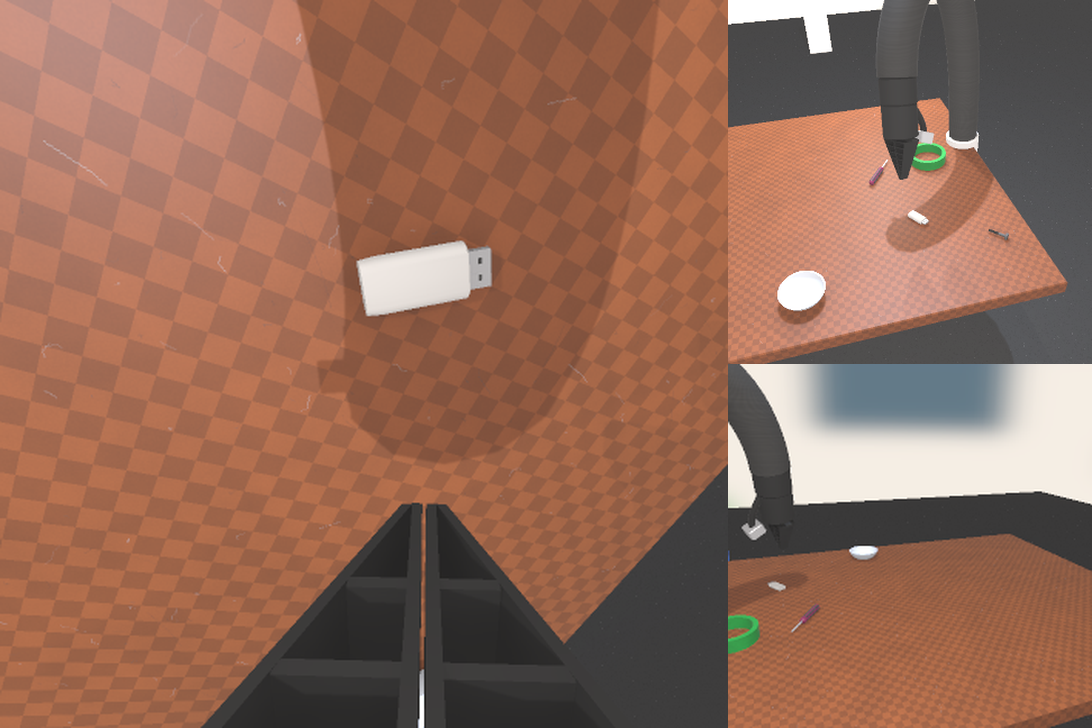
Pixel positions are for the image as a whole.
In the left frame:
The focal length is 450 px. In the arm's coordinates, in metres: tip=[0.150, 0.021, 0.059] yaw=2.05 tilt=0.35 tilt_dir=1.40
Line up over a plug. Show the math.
Plug: pixel (423, 276)
Going straight down, the gripper lands at: (348, 315)
Offset right in the image ≈ 0.026 m
Offset up in the image ≈ 0.015 m
Image right, in the arm's axes = (cos(yaw), sin(yaw)) = (cos(2.05), sin(2.05)) = (-0.461, 0.887)
Image up, in the arm's axes = (-sin(yaw), cos(yaw)) = (-0.887, -0.461)
Move = offset right × image right + offset up × image up = 0.026 × (-0.461, 0.887) + 0.015 × (-0.887, -0.461) = (-0.025, 0.016) m
Target = tip + move = (0.150, 0.021) + (-0.025, 0.016) = (0.125, 0.037) m
Distance to move = √((-0.025)² + 0.016²) = 0.030 m
Lined up before the move (within 0.02 m)? 0.030 ≥ 0.02, so no
